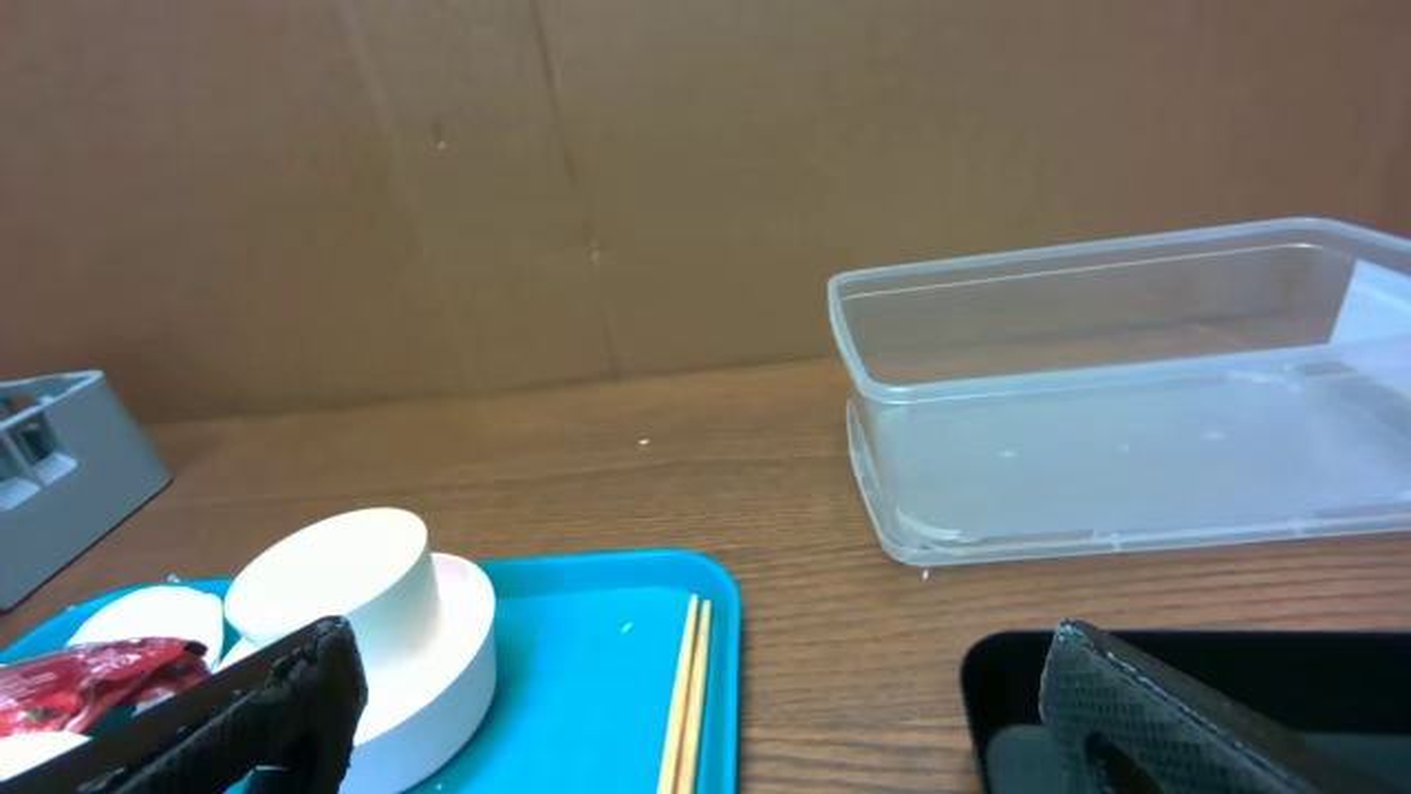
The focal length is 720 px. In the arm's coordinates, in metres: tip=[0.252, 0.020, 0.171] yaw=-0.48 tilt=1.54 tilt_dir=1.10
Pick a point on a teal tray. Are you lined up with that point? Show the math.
Teal tray: at (569, 735)
Spot straight below the gripper: below the image
Error right in the image ≈ -0.084 m
Error up in the image ≈ 0.140 m
Image right, in the arm's axes = (cos(yaw), sin(yaw)) = (cos(-0.48), sin(-0.48)) = (0.887, -0.462)
Image up, in the arm's axes = (-sin(yaw), cos(yaw)) = (0.462, 0.887)
Move = error right · image right + error up · image up = -0.084 · (0.887, -0.462) + 0.140 · (0.462, 0.887) = (-0.010, 0.163) m
Goal = tip + move = (0.252, 0.020) + (-0.010, 0.163) = (0.242, 0.183) m
Distance to move = √((-0.010)² + 0.163²) = 0.163 m
Lined up (within 0.02 m)? 0.163 ≥ 0.02, so no
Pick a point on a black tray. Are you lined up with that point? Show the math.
Black tray: at (1319, 680)
Spot straight below the gripper: below the image
Error right in the image ≈ 0.195 m
Error up in the image ≈ 0.111 m
Image right, in the arm's axes = (cos(yaw), sin(yaw)) = (cos(-0.48), sin(-0.48)) = (0.887, -0.462)
Image up, in the arm's axes = (-sin(yaw), cos(yaw)) = (0.462, 0.887)
Move = error right · image right + error up · image up = 0.195 · (0.887, -0.462) + 0.111 · (0.462, 0.887) = (0.224, 0.008) m
Goal = tip + move = (0.252, 0.020) + (0.224, 0.008) = (0.476, 0.028) m
Distance to move = √(0.224² + 0.008²) = 0.224 m
Lined up (within 0.02 m)? 0.224 ≥ 0.02, so no
